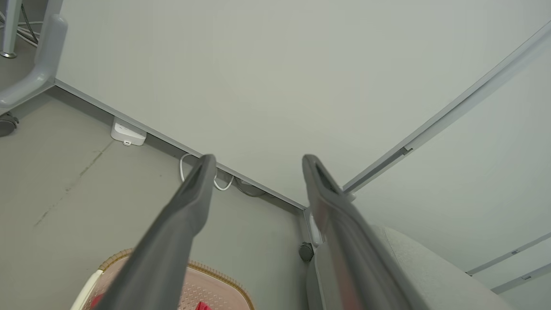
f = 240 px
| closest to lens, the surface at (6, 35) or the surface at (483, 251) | the surface at (6, 35) |
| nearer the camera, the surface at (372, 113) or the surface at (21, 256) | the surface at (21, 256) |
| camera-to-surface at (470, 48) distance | 600 millimeters |
